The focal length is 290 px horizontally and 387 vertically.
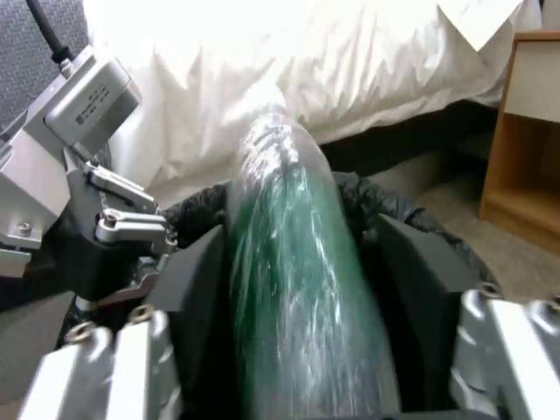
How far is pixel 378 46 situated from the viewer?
0.622 m

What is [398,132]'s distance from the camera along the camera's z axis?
2.591 feet

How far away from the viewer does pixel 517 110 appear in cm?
80.5

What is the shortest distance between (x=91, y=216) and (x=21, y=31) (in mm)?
365

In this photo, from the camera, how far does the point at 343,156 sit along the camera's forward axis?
72.6 cm

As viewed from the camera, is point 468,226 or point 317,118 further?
point 468,226

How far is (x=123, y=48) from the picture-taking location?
0.420 meters

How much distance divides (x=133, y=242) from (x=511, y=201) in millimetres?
1098

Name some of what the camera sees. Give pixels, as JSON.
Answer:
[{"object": "clear bottle", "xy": [298, 256]}]

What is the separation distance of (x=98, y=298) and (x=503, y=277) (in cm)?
91.2

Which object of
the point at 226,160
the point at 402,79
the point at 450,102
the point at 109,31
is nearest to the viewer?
the point at 109,31

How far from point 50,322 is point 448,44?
97.6cm

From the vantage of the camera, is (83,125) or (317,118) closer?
(83,125)

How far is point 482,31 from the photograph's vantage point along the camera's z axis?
62.2cm

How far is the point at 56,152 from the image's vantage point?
0.154 m

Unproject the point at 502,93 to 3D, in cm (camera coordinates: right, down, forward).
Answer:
(65.7, -25.4, 84.0)

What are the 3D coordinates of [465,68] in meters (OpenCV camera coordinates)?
(0.476, -0.268, 0.730)

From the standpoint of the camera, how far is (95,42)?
0.408 meters
